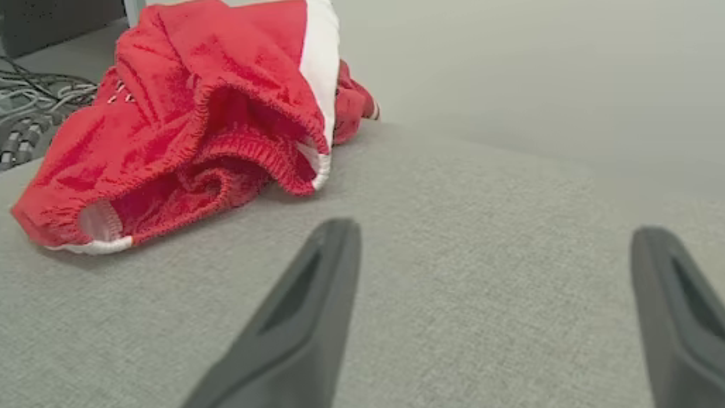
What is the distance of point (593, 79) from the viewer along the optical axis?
70.0 cm

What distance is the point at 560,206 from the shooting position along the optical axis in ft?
1.24

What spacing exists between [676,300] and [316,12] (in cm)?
47.9

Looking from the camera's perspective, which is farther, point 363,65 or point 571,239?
point 363,65

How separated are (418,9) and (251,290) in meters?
0.57

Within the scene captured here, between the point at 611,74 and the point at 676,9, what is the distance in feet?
0.32

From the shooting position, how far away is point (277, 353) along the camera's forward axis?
0.273 feet

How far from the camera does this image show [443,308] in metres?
0.30

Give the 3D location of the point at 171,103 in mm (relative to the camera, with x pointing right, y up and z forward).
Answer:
(-112, 60, 445)

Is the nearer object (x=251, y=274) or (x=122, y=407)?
(x=122, y=407)

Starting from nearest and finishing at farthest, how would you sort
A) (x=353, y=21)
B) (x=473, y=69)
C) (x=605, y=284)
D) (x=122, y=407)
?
(x=122, y=407) < (x=605, y=284) < (x=473, y=69) < (x=353, y=21)

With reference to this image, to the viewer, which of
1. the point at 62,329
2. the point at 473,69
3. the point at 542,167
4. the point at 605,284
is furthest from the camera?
the point at 473,69

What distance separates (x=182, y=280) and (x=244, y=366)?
274 mm

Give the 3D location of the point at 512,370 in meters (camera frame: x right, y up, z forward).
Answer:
(0.056, -0.063, 0.257)

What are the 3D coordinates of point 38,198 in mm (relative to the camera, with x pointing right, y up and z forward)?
(-157, 3, 377)

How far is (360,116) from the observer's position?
1.621 feet

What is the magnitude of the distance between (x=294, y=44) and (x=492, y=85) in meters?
0.35

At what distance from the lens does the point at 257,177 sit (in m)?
0.41

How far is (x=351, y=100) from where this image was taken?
48.8 centimetres

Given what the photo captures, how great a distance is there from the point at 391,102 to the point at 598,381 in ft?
2.27

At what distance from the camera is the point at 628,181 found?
0.41 metres

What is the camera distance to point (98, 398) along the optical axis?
0.28 m

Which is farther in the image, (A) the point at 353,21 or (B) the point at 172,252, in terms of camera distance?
(A) the point at 353,21
